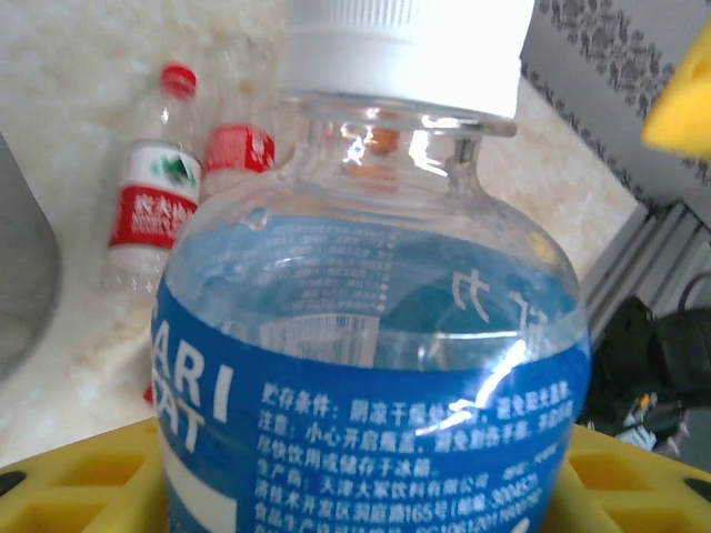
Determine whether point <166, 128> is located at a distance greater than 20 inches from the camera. no
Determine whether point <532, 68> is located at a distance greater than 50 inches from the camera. no
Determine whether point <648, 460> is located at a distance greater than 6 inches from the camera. no
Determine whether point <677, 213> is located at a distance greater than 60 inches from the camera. no
